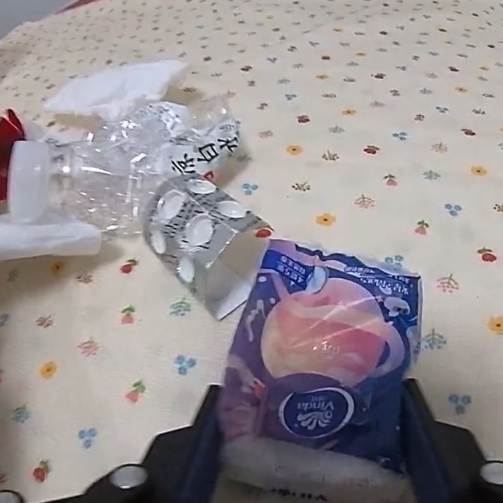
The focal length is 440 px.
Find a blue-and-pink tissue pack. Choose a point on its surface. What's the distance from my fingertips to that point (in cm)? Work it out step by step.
Where the fingertips would meet: at (312, 400), depth ~ 12.9 cm
Blue-and-pink tissue pack: at (323, 349), depth ~ 12.1 cm
Forward = object depth - fingertip depth = 12.1 - 12.9 = -0.8 cm
Right of the fingertips ~ 0.3 cm
Down from the fingertips ~ -1.7 cm
Total distance = sqrt(forward**2 + right**2 + down**2) = sqrt((-0.8)**2 + 0.3**2 + (-1.7)**2) = 1.9 cm
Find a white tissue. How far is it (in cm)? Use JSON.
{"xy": [115, 92], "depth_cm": 22.6}
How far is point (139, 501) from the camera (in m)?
0.070
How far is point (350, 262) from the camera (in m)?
0.139
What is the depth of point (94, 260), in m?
0.171
